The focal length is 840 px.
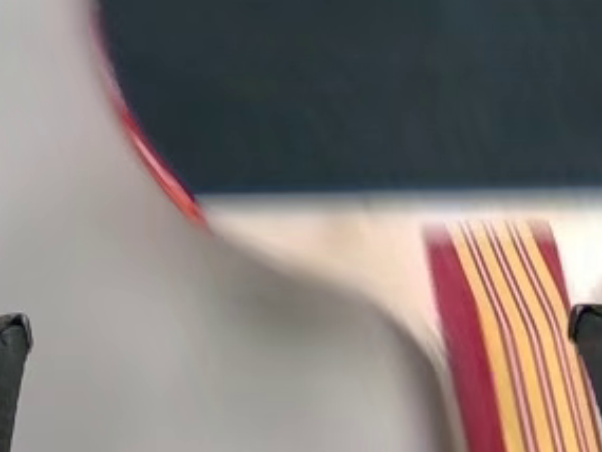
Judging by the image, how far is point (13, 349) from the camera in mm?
97

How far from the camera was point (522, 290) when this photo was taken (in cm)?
17.2

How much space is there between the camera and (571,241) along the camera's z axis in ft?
0.608

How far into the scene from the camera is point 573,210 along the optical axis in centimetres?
18.7

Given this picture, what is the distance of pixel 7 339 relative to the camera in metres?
0.094
